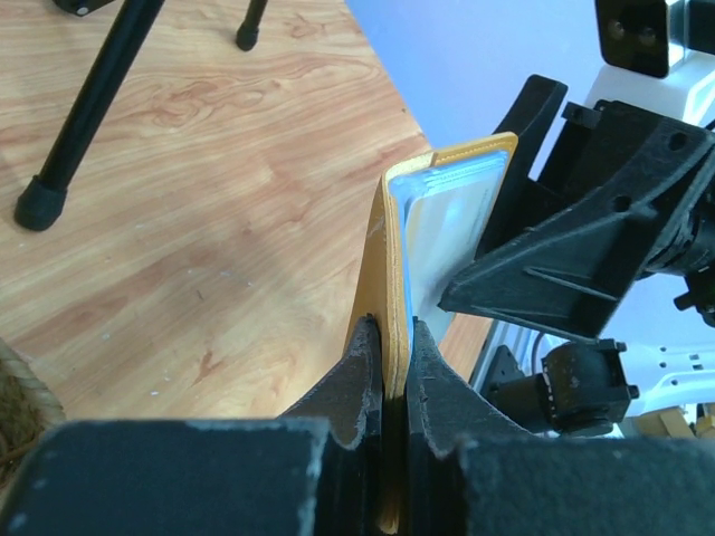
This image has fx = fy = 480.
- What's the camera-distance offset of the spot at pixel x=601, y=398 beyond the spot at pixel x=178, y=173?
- 8.2 centimeters.
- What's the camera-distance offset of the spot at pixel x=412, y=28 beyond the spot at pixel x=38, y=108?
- 39.1 centimeters.
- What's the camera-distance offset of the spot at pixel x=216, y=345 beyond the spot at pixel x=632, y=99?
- 9.9 centimeters.
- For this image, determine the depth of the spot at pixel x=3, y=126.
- 27.7 centimeters.
